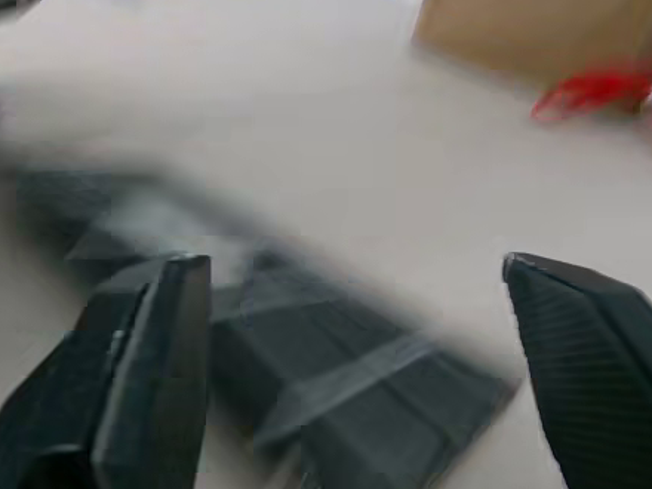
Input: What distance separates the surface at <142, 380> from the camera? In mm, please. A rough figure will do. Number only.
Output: 62
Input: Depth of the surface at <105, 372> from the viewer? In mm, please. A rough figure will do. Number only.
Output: 61
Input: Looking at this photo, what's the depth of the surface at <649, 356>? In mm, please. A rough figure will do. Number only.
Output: 68
